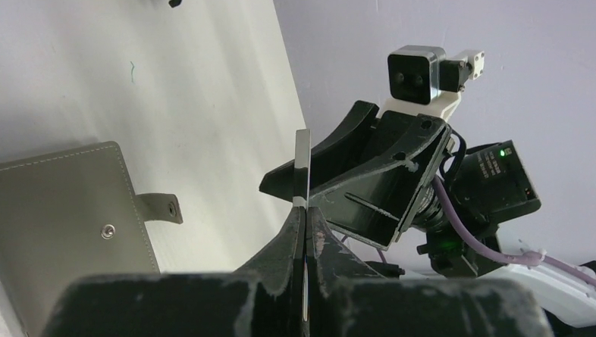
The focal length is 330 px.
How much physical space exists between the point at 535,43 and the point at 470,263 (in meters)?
0.45

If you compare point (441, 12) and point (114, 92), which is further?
point (441, 12)

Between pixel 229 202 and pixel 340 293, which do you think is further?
pixel 229 202

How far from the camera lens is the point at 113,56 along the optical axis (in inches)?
9.75

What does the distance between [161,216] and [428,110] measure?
0.709 feet

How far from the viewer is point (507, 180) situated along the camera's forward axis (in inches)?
10.30

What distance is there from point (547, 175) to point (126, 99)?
0.75m

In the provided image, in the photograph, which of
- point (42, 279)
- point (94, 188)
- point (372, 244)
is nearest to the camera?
point (42, 279)

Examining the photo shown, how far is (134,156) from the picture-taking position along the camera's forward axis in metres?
0.26

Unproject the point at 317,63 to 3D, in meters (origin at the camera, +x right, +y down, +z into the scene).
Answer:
(0.039, -0.209, 0.650)

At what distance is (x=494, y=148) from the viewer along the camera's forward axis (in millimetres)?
274

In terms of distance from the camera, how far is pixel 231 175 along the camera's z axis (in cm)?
37.9

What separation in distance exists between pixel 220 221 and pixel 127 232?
140mm

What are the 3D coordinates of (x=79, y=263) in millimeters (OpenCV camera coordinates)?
(-122, 54, 187)

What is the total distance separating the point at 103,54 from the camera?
9.43 inches

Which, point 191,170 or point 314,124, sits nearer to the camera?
point 191,170

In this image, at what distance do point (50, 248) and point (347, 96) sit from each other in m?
0.58

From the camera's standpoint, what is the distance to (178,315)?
0.101ft

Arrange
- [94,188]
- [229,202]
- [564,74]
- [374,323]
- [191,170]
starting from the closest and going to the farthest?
1. [374,323]
2. [94,188]
3. [191,170]
4. [229,202]
5. [564,74]

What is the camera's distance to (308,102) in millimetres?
693

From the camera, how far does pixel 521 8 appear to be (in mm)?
523

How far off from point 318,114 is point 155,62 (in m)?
0.45

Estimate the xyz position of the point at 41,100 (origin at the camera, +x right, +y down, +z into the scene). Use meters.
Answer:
(-0.151, -0.040, 0.197)
